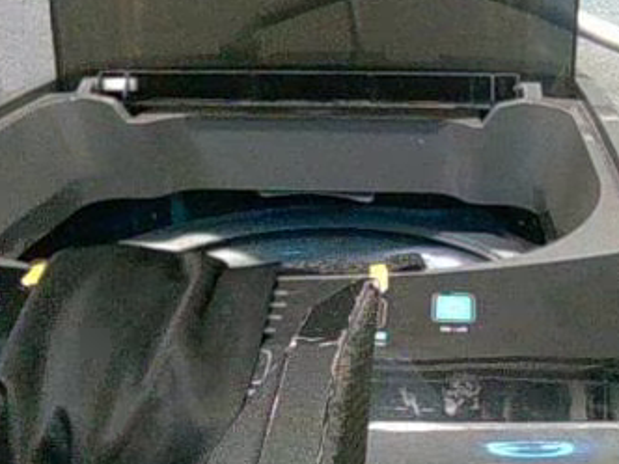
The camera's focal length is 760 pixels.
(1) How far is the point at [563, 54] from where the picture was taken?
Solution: Maybe 60.0 cm.
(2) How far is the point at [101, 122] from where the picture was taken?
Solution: Maybe 64.7 cm.
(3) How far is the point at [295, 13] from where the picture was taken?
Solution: Maybe 64.2 cm.
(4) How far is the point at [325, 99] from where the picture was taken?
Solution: Maybe 64.2 cm.
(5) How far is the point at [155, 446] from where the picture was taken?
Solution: Maybe 28.8 cm.
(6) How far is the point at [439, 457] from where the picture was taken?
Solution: Maybe 27.8 cm.
